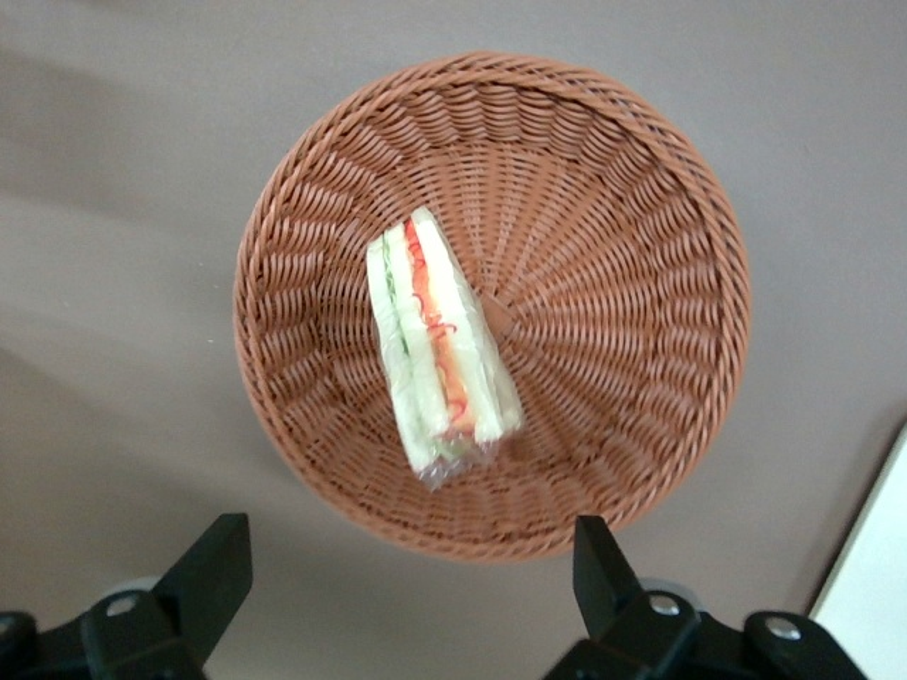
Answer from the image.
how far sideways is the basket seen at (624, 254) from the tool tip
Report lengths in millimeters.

Right 115 millimeters.

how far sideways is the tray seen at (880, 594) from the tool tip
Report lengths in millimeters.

Right 316 millimeters.

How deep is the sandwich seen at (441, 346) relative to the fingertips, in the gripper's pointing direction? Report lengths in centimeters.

11.5 centimeters.

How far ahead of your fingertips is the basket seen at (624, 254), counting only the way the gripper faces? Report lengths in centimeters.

18.7 centimeters.

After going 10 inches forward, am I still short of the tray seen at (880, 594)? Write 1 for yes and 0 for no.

0

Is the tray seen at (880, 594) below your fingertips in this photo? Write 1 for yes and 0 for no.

1.

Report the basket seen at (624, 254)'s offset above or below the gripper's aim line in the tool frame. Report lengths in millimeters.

Up 79 millimeters.

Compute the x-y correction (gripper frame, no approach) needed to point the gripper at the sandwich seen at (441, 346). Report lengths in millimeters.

Right 5 millimeters / up 34 millimeters.

